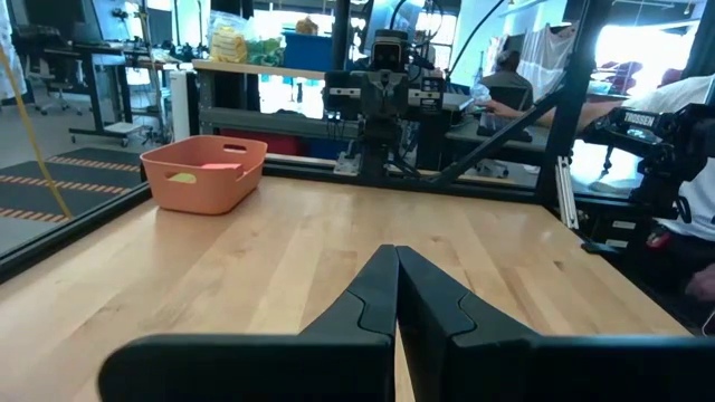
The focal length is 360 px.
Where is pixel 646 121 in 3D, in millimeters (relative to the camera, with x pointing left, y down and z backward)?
(-561, -164, -703)

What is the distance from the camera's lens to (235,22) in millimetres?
2126

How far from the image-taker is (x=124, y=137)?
383.0cm

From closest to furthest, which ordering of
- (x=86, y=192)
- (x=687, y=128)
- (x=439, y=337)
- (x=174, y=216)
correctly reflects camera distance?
(x=439, y=337), (x=174, y=216), (x=687, y=128), (x=86, y=192)

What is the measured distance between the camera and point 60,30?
3529 mm

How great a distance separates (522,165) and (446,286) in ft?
3.307

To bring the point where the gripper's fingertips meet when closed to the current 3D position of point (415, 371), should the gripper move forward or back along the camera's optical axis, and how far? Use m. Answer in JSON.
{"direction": "back", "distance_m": 0.027}

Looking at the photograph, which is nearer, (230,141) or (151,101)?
(230,141)

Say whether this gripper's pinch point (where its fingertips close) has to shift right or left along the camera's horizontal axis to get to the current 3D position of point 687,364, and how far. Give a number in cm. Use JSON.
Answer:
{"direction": "right", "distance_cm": 2.2}

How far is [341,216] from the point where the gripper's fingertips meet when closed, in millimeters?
488

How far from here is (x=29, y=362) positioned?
27.6cm

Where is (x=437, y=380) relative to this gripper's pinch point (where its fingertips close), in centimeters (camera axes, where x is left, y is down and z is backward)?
(-0.4, 1.4, 4.2)

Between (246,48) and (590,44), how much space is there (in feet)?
6.269

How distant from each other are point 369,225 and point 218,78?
210.9 centimetres

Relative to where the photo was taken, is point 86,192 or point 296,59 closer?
point 296,59

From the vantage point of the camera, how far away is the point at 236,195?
57.1cm

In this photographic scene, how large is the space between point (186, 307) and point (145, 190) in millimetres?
307

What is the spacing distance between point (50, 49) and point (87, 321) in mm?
4632

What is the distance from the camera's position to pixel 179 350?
3.5 cm

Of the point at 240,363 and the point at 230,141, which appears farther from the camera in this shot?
the point at 230,141

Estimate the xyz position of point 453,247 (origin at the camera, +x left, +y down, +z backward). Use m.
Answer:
(-0.135, 0.062, -0.529)

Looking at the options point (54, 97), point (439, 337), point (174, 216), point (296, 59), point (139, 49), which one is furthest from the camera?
point (54, 97)

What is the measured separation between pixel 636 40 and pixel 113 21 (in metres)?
5.044

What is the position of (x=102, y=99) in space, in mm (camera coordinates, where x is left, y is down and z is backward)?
(2757, -1118, -3828)

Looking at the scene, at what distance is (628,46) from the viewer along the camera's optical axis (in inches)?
134.78

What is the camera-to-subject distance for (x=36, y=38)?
3.625 m

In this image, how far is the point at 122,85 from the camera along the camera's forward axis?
3.865m
